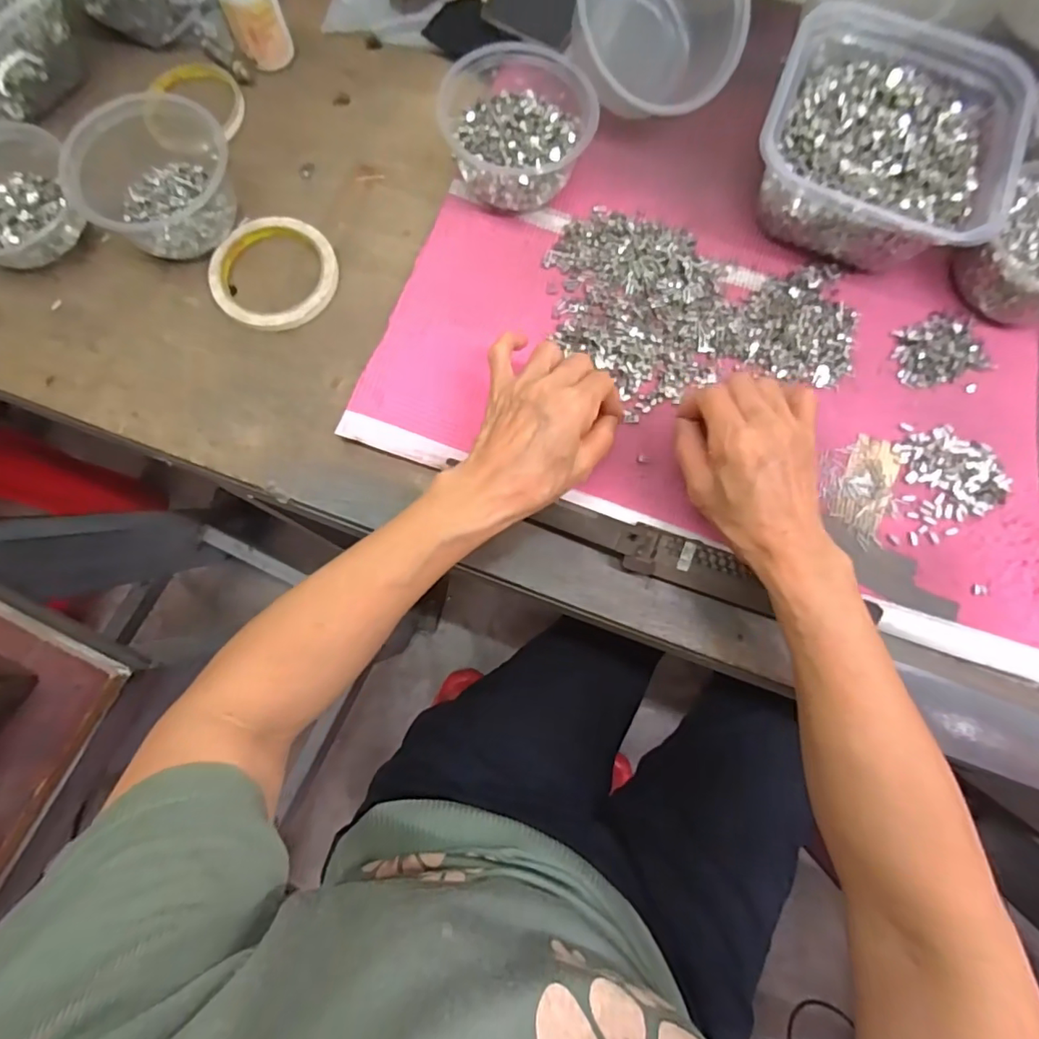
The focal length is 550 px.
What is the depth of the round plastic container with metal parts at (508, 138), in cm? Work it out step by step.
Opposite edges: (520, 41), (520, 214)
Actual size: about 13.6 cm
Apparent size = 214 - 41 = 173 px
Depth = focal length * actual size / apparent size = 550 * 13.6 / 173 = 43.2 cm
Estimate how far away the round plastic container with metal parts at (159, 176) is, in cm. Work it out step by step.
Opposite edges: (58, 176), (230, 176)
Actual size: about 13.3 cm
Apparent size = 230 - 58 = 172 px
Depth = focal length * actual size / apparent size = 550 * 13.3 / 172 = 42.5 cm
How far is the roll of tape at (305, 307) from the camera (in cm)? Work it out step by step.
Opposite edges: (207, 274), (339, 274)
Actual size: about 10.6 cm
Apparent size = 339 - 207 = 132 px
Depth = focal length * actual size / apparent size = 550 * 10.6 / 132 = 44.2 cm
